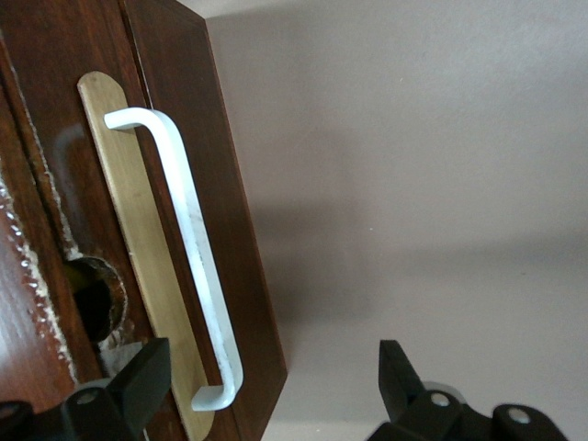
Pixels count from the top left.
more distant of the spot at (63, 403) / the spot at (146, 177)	spot at (146, 177)
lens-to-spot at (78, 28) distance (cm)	17
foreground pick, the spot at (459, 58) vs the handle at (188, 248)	handle at (188, 248)
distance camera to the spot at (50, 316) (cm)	14
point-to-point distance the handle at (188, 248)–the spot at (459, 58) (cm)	24
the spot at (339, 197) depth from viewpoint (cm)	31
